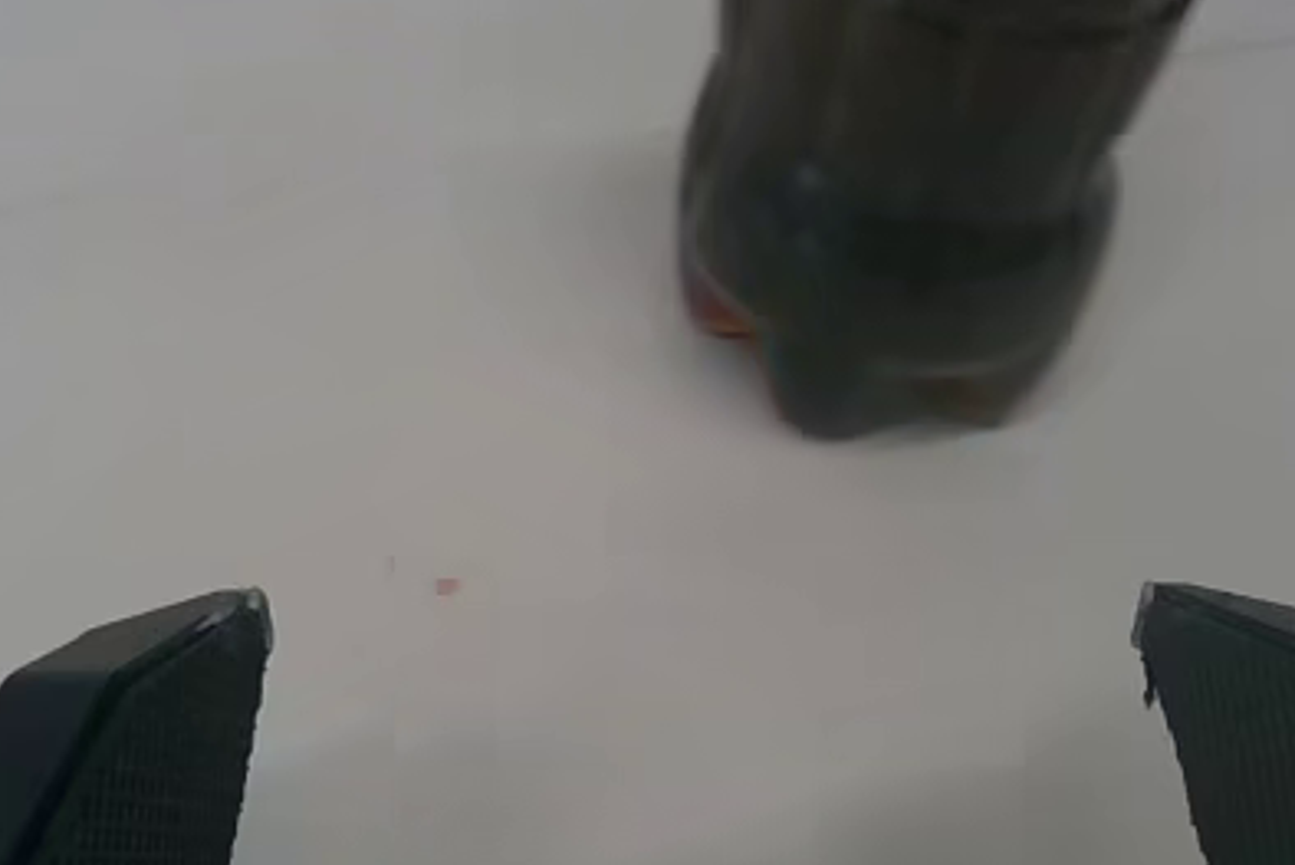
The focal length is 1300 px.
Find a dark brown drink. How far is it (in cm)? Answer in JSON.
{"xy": [944, 41], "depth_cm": 14.2}
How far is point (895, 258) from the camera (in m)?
0.162
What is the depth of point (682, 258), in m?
0.189
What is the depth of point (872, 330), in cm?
16.7
